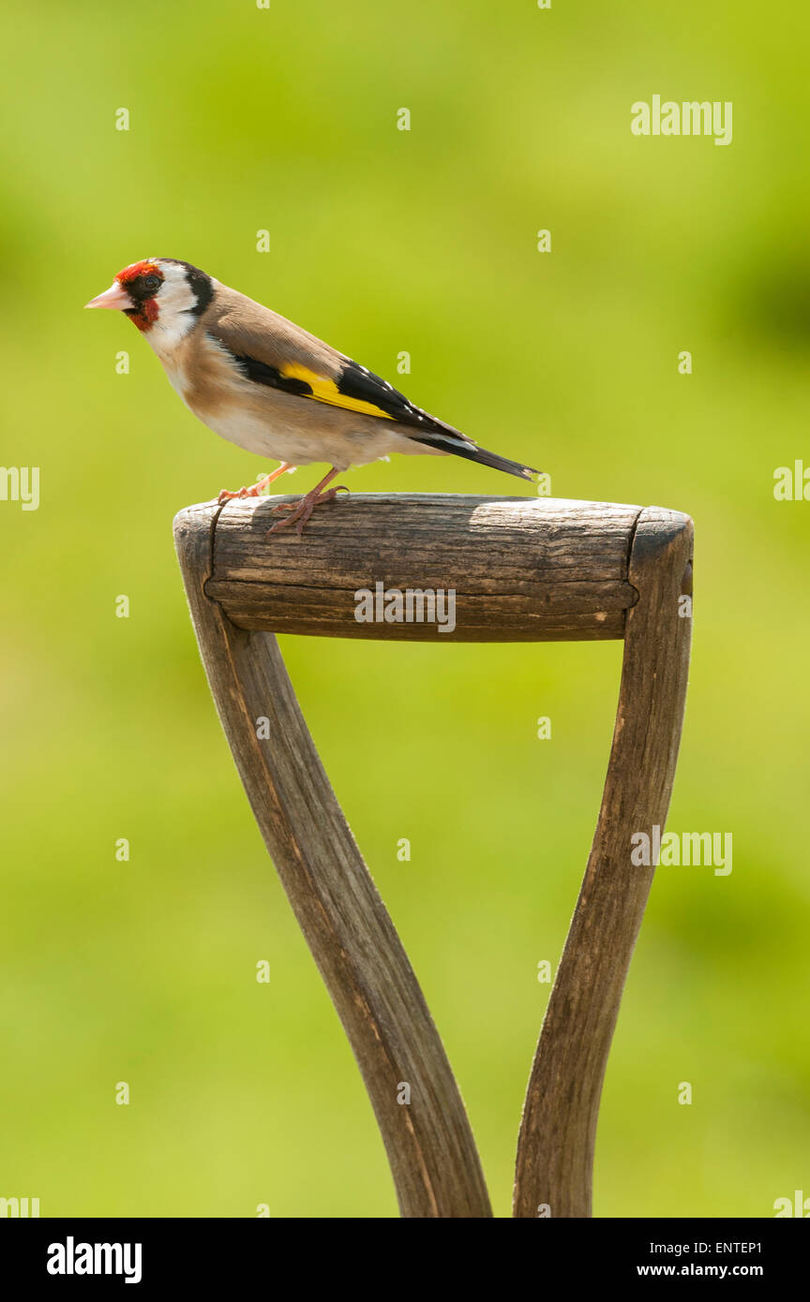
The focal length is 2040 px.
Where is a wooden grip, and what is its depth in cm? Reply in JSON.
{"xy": [425, 568], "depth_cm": 45.6}
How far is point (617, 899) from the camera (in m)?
0.459
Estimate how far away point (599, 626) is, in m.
0.450
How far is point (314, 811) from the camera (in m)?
0.492
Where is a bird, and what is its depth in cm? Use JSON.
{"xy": [274, 383], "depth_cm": 50.9}
